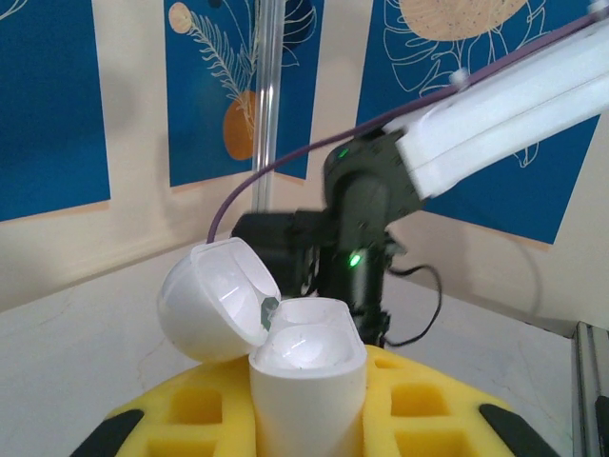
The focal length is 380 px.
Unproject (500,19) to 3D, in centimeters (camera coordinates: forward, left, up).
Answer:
(61.9, -32.6, 34.9)

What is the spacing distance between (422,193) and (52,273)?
60.4 centimetres

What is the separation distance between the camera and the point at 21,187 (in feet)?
1.739

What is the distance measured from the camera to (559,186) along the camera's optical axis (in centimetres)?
62.7

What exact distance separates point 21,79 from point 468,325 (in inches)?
29.74

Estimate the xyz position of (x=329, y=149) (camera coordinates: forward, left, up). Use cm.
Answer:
(85.5, -5.6, 17.8)

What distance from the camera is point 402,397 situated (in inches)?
2.64

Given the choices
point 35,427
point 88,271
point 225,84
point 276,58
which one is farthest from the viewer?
point 276,58

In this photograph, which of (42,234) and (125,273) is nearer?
(42,234)

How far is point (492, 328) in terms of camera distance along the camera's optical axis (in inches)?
24.17

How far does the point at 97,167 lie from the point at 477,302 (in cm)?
74.8

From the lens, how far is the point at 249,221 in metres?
0.298

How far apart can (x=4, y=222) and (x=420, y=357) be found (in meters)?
0.620

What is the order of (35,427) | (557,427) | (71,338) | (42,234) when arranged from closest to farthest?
(35,427)
(557,427)
(71,338)
(42,234)

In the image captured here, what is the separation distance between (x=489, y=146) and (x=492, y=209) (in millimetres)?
495

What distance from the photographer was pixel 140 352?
0.484 m

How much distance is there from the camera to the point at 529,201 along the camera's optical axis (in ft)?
2.161

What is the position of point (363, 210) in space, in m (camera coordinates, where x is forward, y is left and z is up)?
(0.253, -0.040, 0.012)

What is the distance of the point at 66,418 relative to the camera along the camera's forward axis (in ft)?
1.265

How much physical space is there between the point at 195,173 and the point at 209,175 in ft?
0.139

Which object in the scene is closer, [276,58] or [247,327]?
[247,327]

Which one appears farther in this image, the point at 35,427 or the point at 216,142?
the point at 216,142

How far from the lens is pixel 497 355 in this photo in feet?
1.808
